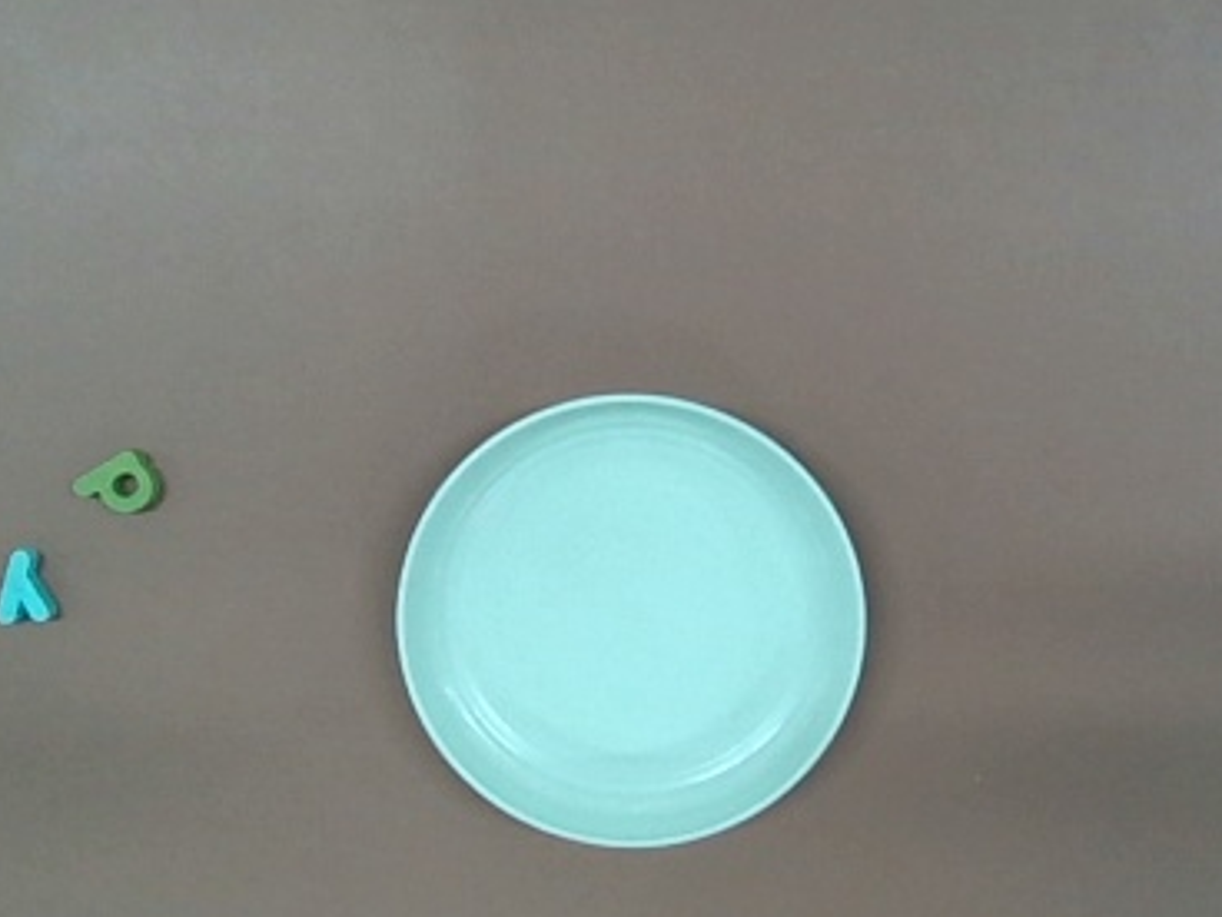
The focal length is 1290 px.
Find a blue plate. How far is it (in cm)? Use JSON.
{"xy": [632, 599], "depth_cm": 56.6}
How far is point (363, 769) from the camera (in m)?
0.585
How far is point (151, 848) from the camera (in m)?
0.593
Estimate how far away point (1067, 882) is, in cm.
59.1
